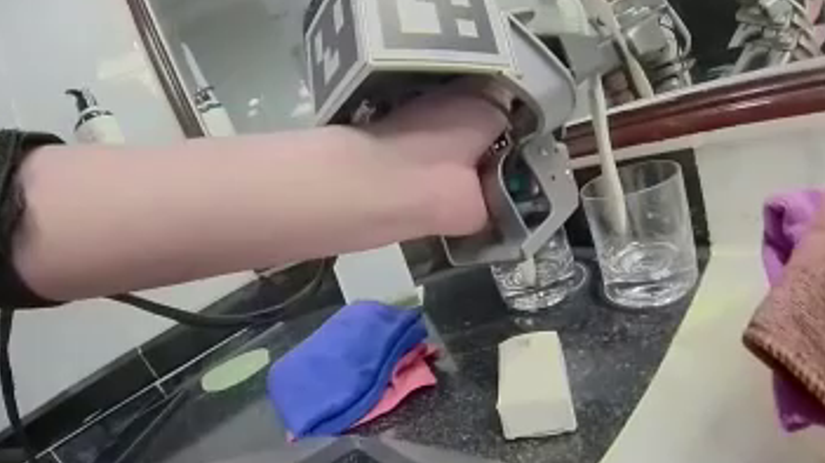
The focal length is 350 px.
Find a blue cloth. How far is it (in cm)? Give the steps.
Location: (330, 381)
Edge pixels: (283, 419), (418, 309)
Span in the image = √((418 - 283)² + (419 - 309)²) = 174 px
True span ≈ 15.2 cm
Depth = focal length · true span / span in the image = 350 · 15.2 / 174 = 30.6 cm
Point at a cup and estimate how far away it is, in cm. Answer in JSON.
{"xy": [649, 269], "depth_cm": 21.8}
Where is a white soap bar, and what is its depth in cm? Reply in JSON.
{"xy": [534, 400], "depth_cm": 17.5}
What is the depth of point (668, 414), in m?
0.145
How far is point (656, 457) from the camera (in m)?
0.129
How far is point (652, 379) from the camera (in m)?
0.171
